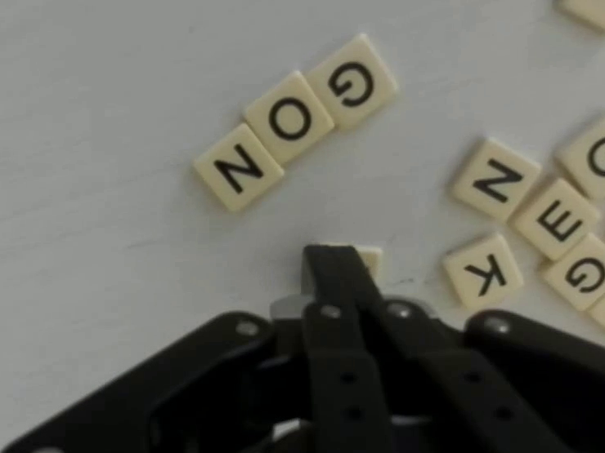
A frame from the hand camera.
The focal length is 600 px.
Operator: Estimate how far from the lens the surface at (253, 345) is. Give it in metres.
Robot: 0.115 metres
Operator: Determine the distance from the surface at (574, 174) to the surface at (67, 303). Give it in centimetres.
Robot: 15.0 centimetres
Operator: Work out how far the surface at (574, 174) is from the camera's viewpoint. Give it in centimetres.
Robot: 17.8 centimetres
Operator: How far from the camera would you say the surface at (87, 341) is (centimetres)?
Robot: 17.9 centimetres
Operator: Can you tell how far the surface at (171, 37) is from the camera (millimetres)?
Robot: 152 millimetres
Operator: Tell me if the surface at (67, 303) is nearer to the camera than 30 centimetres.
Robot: yep
